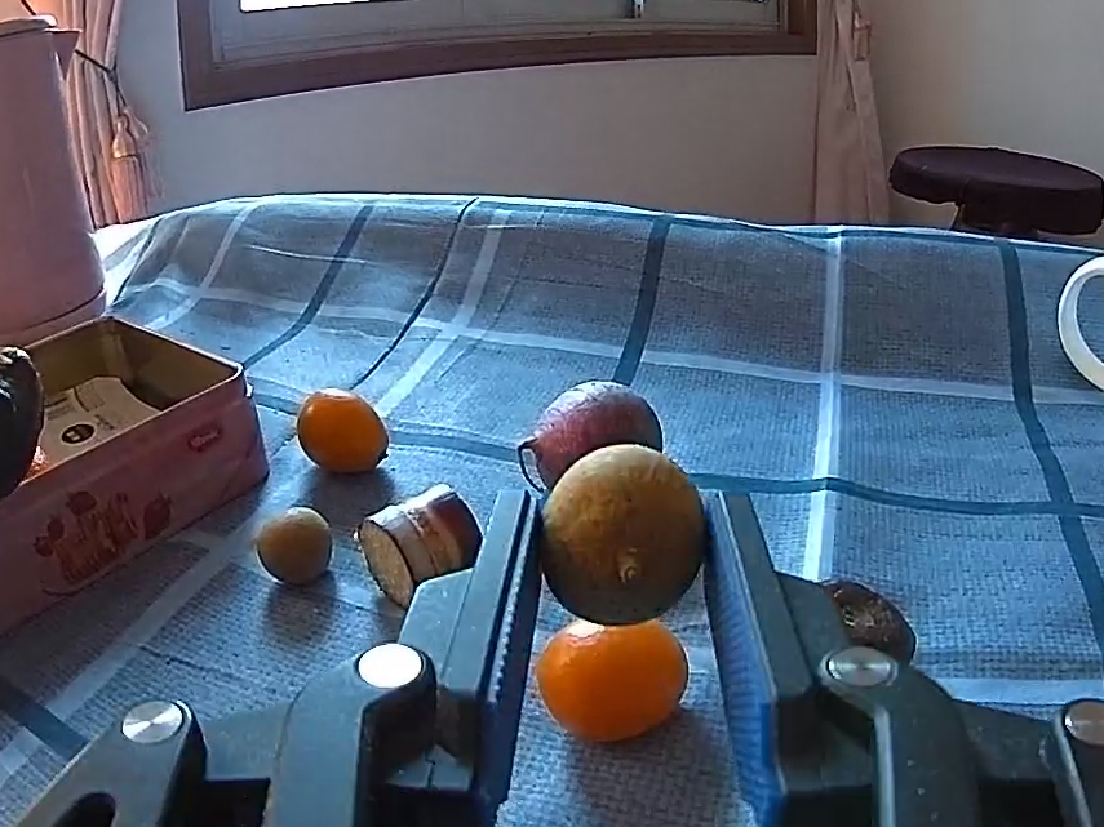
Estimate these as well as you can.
**The pink kettle is the destination. Which way should the brown fruit near column 623, row 524 be pushed: left or right?
A: left B: right**
A

**Compared with 1 centimeter, is the brown fruit near column 623, row 524 wider?
A: Yes B: No**
A

**Considering only the vertical axis of the image, is the pink kettle down or up from the brown fruit near column 623, row 524?
A: down B: up**
B

**Seen from the camera, does the brown fruit near column 623, row 524 have to move closer or farther to get over to the pink kettle?
A: closer B: farther**
B

